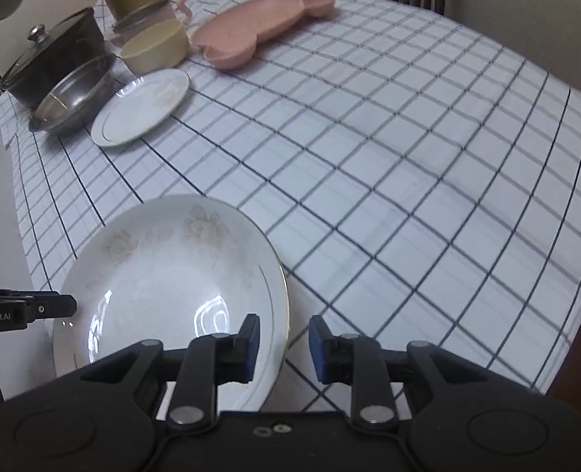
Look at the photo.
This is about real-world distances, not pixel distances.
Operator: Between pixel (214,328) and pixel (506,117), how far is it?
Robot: 13.5 in
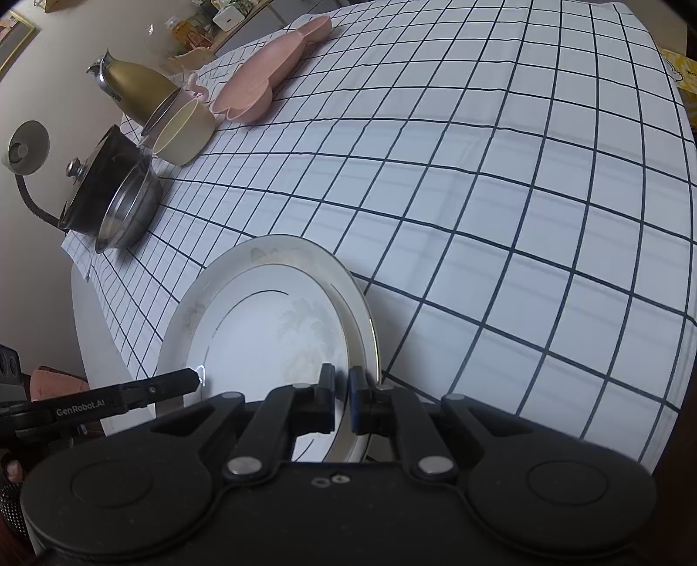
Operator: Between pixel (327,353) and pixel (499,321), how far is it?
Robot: 3.6 in
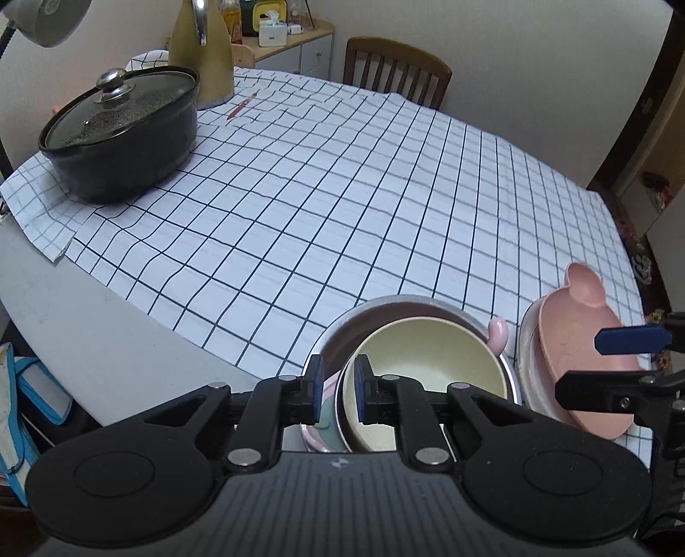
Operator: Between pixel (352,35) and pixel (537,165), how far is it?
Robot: 37.1 in
